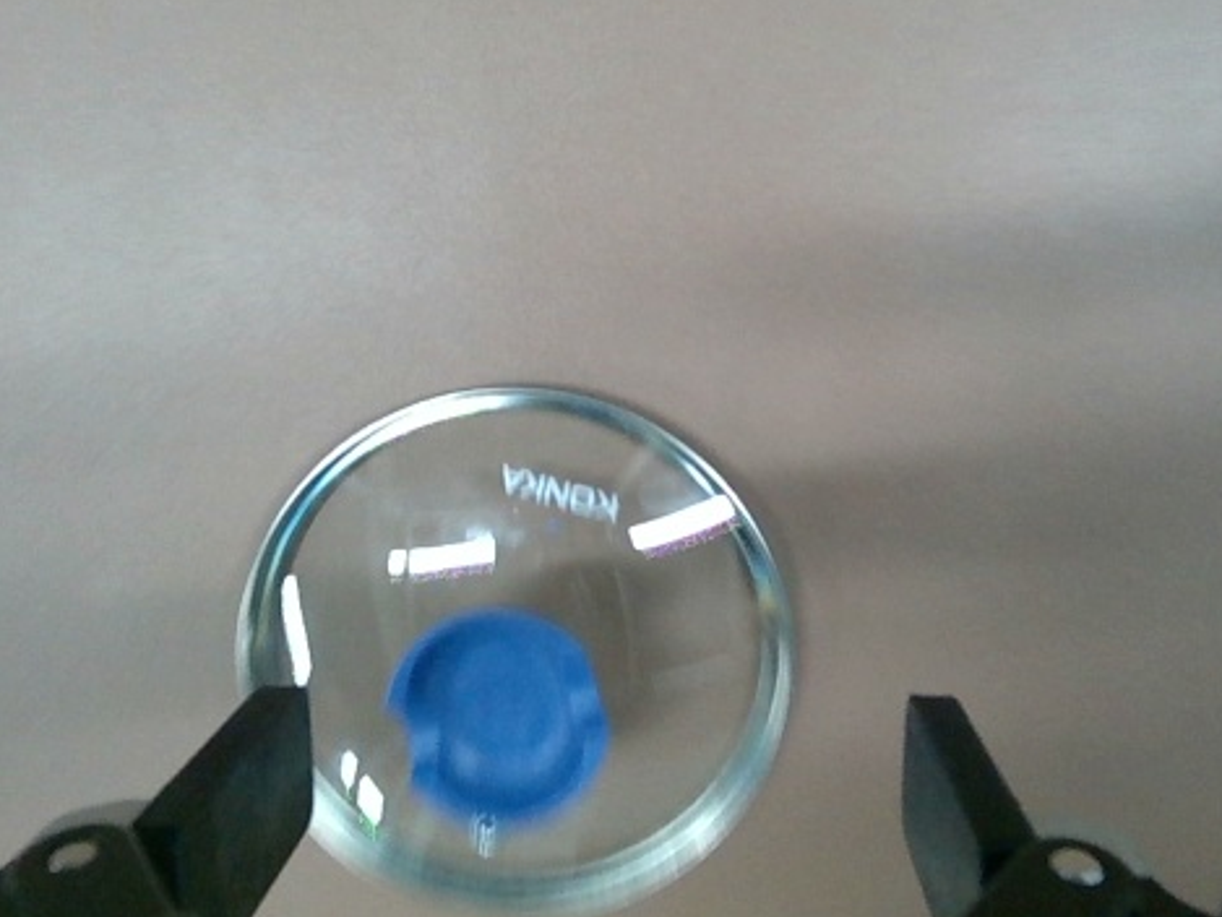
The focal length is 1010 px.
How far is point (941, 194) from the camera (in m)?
0.315
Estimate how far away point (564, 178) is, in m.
0.311
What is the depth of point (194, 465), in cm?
31.6
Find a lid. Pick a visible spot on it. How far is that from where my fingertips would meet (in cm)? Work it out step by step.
Where the fingertips would meet: at (609, 752), depth ≈ 16.4 cm
Lid: at (517, 592), depth ≈ 32.1 cm
Ahead = object depth − fingertip depth = 32.1 − 16.4 = 15.7 cm
Right of the fingertips ≈ -3.9 cm
Down from the fingertips ≈ 0.8 cm
Total distance = √(ahead² + right² + down²) = √(15.7² + (-3.9)² + 0.8²) = 16.2 cm
